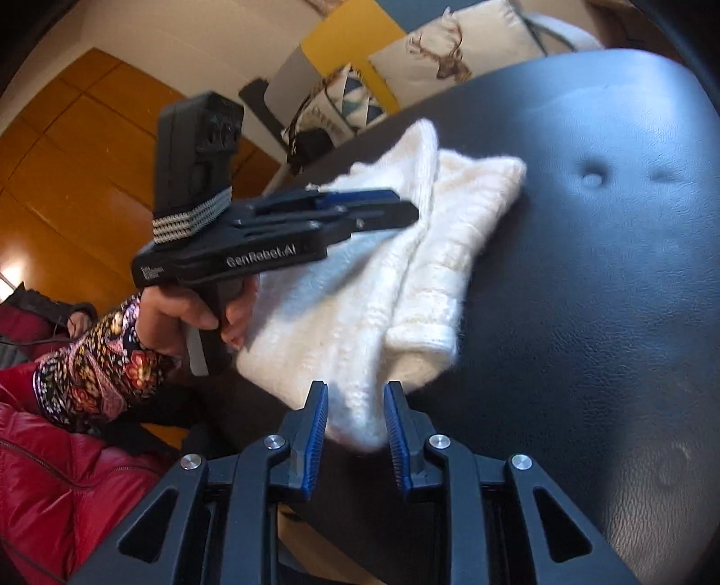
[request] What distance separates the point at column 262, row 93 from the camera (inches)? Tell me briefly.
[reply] About 39.4 inches.
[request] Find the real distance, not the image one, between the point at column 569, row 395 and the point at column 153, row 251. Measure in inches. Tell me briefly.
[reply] Looks like 8.3 inches.
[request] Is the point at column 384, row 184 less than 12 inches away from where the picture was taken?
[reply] yes
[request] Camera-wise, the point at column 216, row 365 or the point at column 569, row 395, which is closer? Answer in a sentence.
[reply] It's the point at column 569, row 395.
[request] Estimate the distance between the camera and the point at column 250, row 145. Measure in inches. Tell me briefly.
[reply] About 57.9 inches from the camera.
